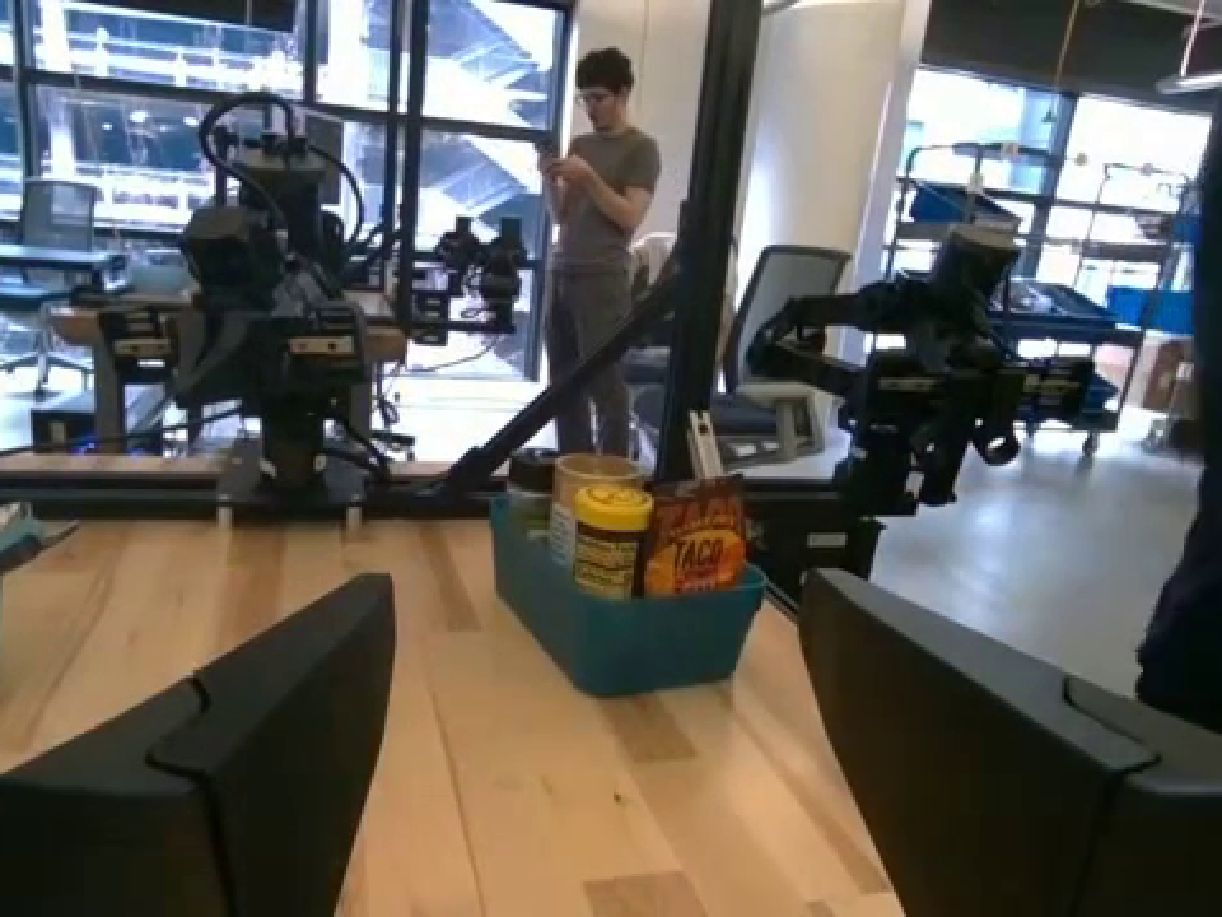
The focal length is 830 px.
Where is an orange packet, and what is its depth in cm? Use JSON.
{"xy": [703, 541], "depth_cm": 49.0}
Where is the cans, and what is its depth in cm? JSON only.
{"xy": [609, 541], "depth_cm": 47.6}
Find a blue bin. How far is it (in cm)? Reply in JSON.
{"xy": [609, 638], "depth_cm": 46.7}
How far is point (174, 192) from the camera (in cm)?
425.4
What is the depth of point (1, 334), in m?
4.100
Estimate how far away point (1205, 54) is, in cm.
471.6
